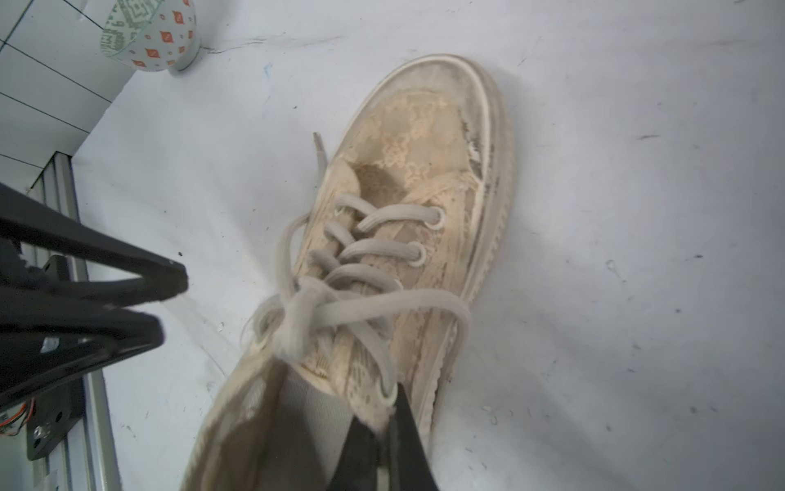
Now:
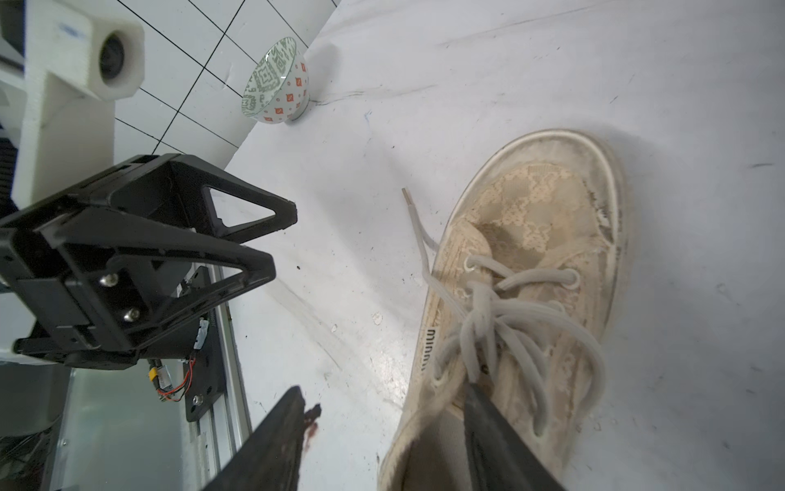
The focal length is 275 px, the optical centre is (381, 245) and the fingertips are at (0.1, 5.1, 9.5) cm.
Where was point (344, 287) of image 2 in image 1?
[233, 276]
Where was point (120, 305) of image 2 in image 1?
out of view
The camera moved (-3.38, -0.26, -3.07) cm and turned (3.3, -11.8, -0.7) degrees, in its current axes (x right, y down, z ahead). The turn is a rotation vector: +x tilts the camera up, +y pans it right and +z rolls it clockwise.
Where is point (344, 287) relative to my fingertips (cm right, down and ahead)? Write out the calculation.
Same point in image 1: (233, 276)
Lens distortion: small
With the camera's turn undone = (233, 276) rotated by (-3.3, 11.8, 0.7) degrees = (298, 288)
Disparity in x = 298 - 344 = -46 px
Pixels from centre = 298 - 381 = -83 px
Depth = (focal length * move right - pixels from centre * move ahead) / disparity = (275 * (-3.38) - (-83) * (-3.07)) / (-46) = (-929.5 - 254.81) / (-46) = -1184.31 / (-46) = 25.7 cm
Right of the camera ~ -3.5 cm
Down from the camera ~ 3.6 cm
Offset = (right, down, depth) - fingertips = (-3.5, 3.6, 25.7) - (0.1, 5.1, 9.5) = (-3.6, -1.5, 16.2) cm
Between the fingers? no
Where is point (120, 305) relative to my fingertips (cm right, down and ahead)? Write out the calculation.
Same point in image 1: out of view, so can't triangulate
Estimated depth ~ 12.4 cm
Right of the camera ~ -11.8 cm
Down from the camera ~ 2.5 cm
Offset = (right, down, depth) - fingertips = (-11.8, 2.5, 12.4) - (0.1, 5.1, 9.5) = (-11.9, -2.6, 2.9) cm
Between the fingers? no
